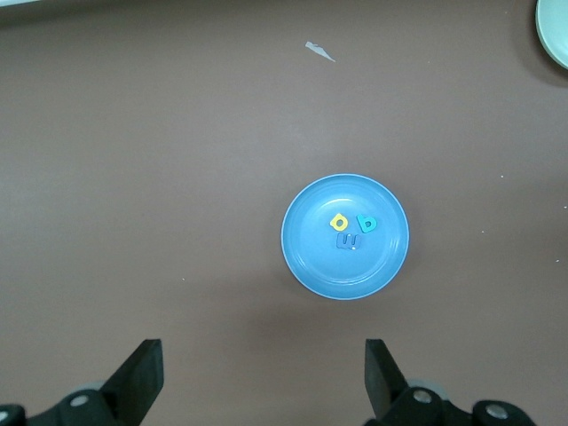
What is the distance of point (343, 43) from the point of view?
0.54m

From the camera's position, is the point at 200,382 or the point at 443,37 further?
the point at 200,382

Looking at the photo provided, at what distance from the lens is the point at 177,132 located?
0.56 m

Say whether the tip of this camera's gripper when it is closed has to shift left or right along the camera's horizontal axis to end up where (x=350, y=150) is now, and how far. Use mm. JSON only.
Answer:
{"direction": "right", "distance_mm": 112}

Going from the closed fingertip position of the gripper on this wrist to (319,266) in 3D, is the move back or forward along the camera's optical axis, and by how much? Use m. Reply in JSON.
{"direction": "forward", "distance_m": 0.390}

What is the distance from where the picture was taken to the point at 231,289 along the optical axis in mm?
568

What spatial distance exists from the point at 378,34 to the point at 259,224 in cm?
35.5

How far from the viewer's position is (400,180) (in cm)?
55.0

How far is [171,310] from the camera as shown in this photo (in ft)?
1.88

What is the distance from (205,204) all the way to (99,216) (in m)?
0.18

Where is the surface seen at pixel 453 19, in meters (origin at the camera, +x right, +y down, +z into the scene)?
(0.262, -0.310, 0.533)

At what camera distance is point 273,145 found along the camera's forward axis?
0.55 m

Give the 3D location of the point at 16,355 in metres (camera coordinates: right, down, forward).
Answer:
(-0.463, 0.237, 0.585)

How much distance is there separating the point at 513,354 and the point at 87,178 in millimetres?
760

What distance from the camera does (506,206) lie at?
1.796ft

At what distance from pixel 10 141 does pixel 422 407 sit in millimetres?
704

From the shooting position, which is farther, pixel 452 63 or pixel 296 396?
pixel 296 396

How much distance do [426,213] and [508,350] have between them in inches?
10.44

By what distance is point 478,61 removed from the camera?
0.54 meters

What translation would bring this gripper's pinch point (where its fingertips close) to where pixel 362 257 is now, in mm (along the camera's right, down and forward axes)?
(132, 3, 388)

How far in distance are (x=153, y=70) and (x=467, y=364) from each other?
2.305 feet

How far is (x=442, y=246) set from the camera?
55.4cm

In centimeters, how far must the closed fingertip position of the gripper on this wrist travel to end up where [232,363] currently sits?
45.7

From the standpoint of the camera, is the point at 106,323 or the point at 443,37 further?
the point at 106,323

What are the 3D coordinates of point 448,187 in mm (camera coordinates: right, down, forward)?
(259, -47, 548)
